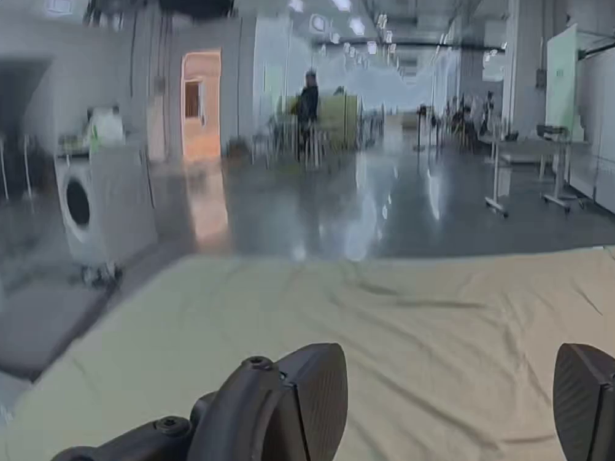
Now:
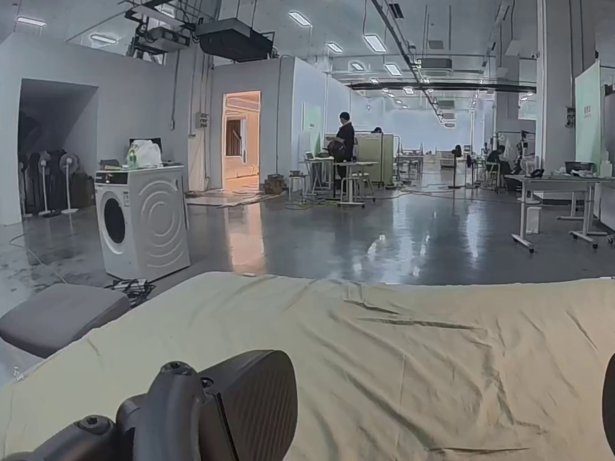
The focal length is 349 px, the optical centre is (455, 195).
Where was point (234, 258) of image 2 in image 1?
[198, 232]
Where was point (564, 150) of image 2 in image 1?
[533, 113]
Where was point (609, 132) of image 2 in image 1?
[581, 97]
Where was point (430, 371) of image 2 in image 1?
[455, 357]
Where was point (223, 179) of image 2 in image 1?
[183, 147]
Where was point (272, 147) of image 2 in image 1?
[233, 110]
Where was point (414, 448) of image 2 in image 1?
[464, 445]
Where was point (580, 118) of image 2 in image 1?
[552, 81]
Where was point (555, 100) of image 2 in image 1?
[525, 63]
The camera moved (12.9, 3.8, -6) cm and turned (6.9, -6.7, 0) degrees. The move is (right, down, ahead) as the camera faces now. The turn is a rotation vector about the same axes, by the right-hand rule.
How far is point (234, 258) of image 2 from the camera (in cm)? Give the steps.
Match in image 1: (198, 232)
Lens distortion: too large to triangulate
Estimated depth: about 274.1 cm
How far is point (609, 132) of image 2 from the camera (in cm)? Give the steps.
Match in image 1: (581, 97)
Lens distortion: too large to triangulate
Estimated depth: about 418.8 cm
